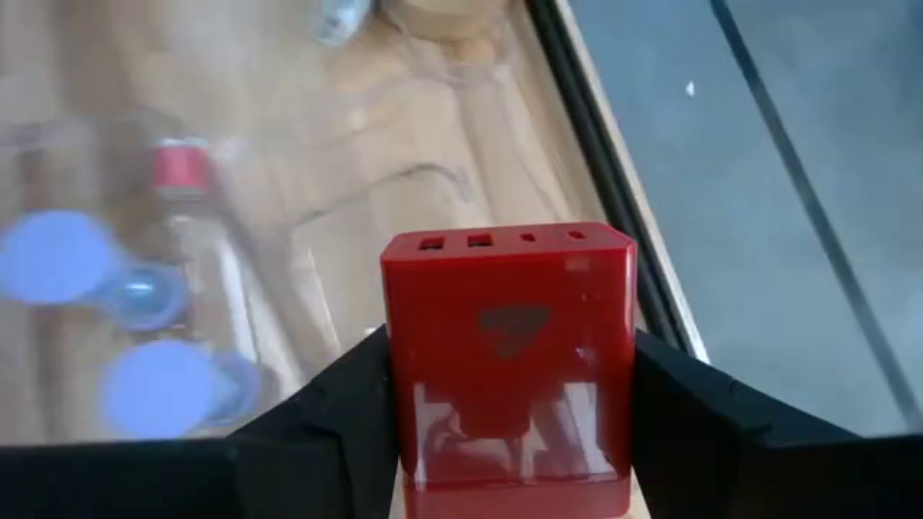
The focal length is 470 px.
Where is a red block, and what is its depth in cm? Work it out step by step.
Pixel: (511, 296)
Edge pixels: (392, 371), (630, 371)
Apparent size = 630 − 392 = 238 px
Actual size ≈ 4.2 cm
Distance = focal length × actual size / apparent size = 470 × 4.2 / 238 = 8.3 cm
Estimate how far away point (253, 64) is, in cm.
35.7
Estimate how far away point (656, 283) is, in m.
0.36
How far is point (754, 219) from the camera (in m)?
1.36
